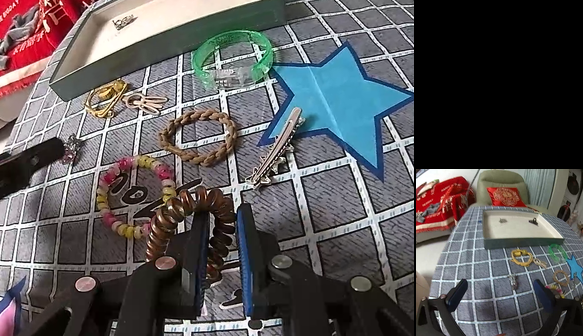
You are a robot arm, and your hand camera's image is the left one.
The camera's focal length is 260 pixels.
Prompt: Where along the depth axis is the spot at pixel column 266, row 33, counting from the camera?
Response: Roughly 0.237 meters

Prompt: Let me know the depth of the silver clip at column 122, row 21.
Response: Roughly 0.345 meters

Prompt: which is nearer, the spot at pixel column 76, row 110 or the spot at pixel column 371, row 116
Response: The spot at pixel column 371, row 116

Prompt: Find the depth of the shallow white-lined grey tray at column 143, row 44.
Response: Roughly 0.242 meters

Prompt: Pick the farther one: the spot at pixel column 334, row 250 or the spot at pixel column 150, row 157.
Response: The spot at pixel column 150, row 157

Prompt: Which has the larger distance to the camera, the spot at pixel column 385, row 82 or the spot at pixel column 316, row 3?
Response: The spot at pixel column 316, row 3

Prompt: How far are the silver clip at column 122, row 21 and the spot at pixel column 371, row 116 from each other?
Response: Roughly 0.366 meters

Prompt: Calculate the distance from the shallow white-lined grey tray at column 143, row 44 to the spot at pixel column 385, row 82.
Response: Roughly 0.232 meters

